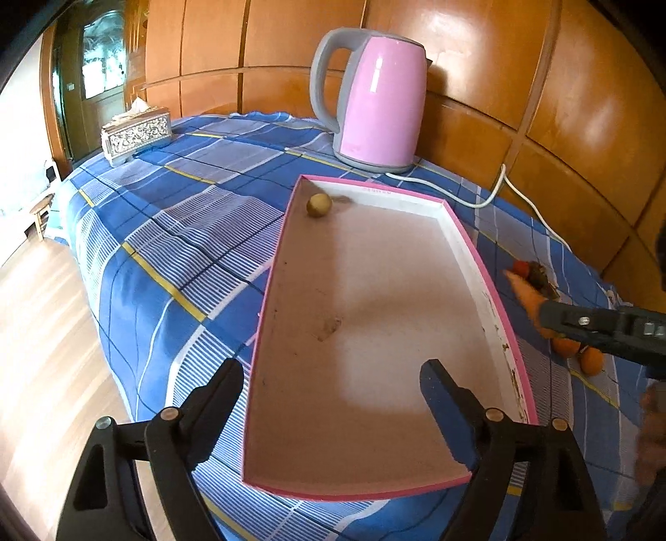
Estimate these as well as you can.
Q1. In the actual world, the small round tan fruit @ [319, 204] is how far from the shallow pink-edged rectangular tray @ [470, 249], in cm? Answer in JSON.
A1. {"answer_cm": 16.3}

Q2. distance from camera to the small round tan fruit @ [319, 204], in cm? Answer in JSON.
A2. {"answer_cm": 25.5}

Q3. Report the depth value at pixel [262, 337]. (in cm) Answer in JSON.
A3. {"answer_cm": 14.6}

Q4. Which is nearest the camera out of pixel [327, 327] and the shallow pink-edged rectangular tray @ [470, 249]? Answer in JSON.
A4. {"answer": "pixel [327, 327]"}

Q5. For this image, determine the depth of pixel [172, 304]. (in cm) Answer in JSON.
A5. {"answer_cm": 17.7}

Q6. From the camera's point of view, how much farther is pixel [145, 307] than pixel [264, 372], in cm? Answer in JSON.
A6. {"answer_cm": 2.8}

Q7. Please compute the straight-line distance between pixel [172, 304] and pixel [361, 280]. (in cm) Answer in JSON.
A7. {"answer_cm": 15.9}

